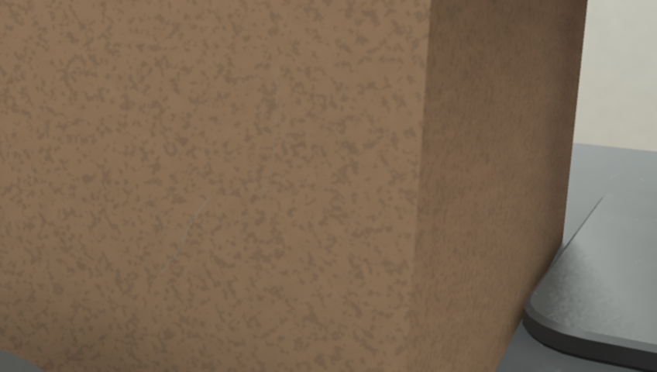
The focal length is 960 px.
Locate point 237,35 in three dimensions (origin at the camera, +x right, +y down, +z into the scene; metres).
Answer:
(-0.018, -0.030, 0.191)

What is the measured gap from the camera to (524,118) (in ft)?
0.961

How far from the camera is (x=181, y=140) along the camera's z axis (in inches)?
7.92

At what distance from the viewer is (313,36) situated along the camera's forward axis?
0.186 metres

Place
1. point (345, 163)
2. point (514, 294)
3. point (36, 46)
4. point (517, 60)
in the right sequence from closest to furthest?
point (345, 163) → point (36, 46) → point (517, 60) → point (514, 294)

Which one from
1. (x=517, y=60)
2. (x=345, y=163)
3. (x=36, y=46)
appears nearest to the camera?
(x=345, y=163)

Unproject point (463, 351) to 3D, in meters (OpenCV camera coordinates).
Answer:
(0.035, 0.043, 0.248)

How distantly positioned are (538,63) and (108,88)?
0.154 metres

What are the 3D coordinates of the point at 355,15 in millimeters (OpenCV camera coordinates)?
(5, -32, 182)

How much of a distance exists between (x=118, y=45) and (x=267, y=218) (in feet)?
0.159

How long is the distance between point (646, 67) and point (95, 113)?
3.497m

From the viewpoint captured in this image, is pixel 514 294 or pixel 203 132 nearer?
pixel 203 132

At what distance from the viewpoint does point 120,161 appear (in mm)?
208

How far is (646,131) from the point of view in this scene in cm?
351.5

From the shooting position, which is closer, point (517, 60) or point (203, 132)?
point (203, 132)

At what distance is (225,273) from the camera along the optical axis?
20.4 centimetres

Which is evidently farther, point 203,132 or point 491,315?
point 491,315

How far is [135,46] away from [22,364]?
0.224ft

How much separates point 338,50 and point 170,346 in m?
0.078

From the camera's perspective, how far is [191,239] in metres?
0.205

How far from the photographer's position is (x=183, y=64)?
19.7 centimetres

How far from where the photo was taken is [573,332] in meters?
0.311

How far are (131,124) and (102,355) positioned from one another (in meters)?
0.056
